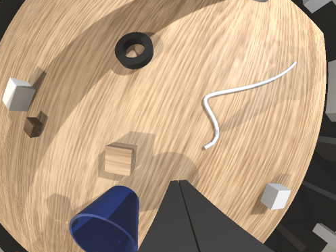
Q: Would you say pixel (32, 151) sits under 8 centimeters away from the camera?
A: No.
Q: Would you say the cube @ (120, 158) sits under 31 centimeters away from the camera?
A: Yes.
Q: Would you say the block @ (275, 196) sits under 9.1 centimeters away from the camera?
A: No.
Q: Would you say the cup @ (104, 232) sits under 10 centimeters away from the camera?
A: No.
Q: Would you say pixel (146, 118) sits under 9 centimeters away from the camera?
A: No.
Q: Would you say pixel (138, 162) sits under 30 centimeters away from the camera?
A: Yes.
